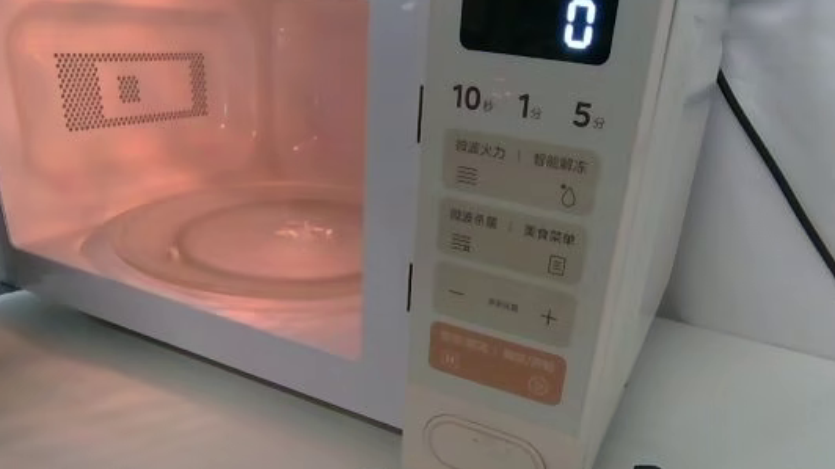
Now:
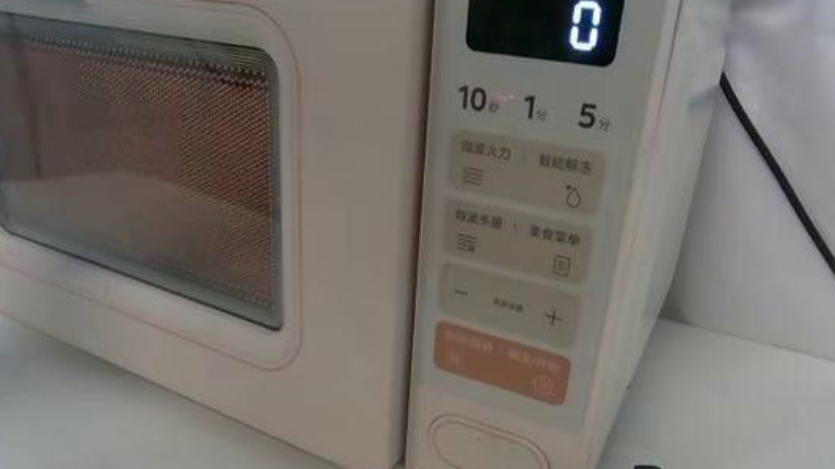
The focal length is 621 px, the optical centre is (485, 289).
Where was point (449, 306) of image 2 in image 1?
[444, 306]
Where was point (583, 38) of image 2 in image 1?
[577, 36]
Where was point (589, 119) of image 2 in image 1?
[584, 118]
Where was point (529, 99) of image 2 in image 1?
[523, 98]
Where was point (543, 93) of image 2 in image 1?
[537, 92]
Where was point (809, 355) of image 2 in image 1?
[806, 354]
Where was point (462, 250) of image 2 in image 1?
[457, 249]
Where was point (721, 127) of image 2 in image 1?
[718, 127]
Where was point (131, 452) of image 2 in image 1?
[125, 453]
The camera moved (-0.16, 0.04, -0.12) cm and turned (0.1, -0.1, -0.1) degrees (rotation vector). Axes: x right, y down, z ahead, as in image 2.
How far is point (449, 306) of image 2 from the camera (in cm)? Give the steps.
Same point in image 1: (444, 306)
Lens distortion: small
With the camera's turn undone = (444, 306) rotated by (-0.1, 0.1, 0.1) degrees = (445, 307)
Disparity in x = 445 - 449 = -4 px, too small to triangulate
Depth ≈ 25.2 cm
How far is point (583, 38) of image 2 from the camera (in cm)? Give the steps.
Same point in image 1: (577, 36)
Lens distortion: small
With the camera's turn undone = (577, 36) rotated by (-0.1, 0.1, 0.1) degrees = (578, 37)
Disparity in x = 578 - 583 = -5 px, too small to triangulate
Depth ≈ 19.8 cm
